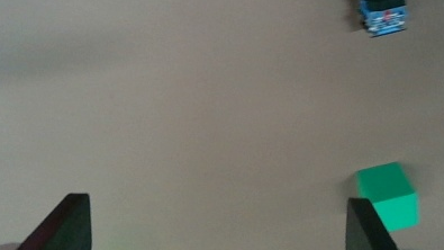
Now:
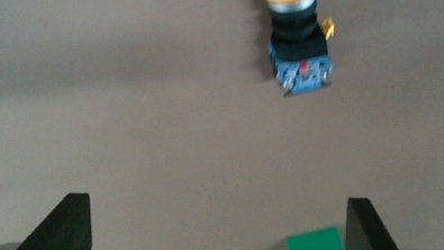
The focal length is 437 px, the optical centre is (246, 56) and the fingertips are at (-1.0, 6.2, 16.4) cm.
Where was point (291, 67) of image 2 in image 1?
[377, 15]
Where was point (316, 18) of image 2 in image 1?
out of view
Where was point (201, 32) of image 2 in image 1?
out of view
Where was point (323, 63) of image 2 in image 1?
[401, 12]
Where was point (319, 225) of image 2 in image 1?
[389, 159]
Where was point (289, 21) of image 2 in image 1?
out of view
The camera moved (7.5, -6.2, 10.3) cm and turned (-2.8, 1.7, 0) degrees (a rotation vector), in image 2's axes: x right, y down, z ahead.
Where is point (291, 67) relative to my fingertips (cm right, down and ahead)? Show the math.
In image 1: (377, 15)
Lens distortion: small
Without the rotation = (377, 15) rotated by (2.8, -1.7, 0) degrees = (364, -6)
Disparity in x = 364 − 291 = 73 px
Pixels from centre = 364 − 246 = 118 px
Depth = (focal length × move right − pixels from centre × move ahead) / disparity = (437 × 7.5 − 118 × 10.3) / 73 = (3277.5 − 1215.4) / 73 = 2062.1 / 73 = 28.2 cm
Right of the camera = (x − centre x) × depth / focal length = (291 − 246) × 28.2 / 437 = 2.9 cm
Down from the camera = (y − centre y) × depth / focal length = (67 − 56) × 28.2 / 437 = 0.7 cm
Offset = (right, down, depth) − fingertips = (2.9, 0.7, 28.2) − (-1.0, 6.2, 16.4) = (3.9, -5.5, 11.8) cm
Between the fingers? no
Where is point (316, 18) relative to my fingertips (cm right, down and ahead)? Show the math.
In image 1: out of view, so can't triangulate
Estimated depth ≈ 26.9 cm
Right of the camera = (x − centre x) × depth / focal length = (316 − 246) × 26.9 / 437 = 4.3 cm
Down from the camera = (y − centre y) × depth / focal length = (18 − 56) × 26.9 / 437 = -2.3 cm
Offset = (right, down, depth) − fingertips = (4.3, -2.3, 26.9) − (-1.0, 6.2, 16.4) = (5.3, -8.5, 10.5) cm
Between the fingers? no
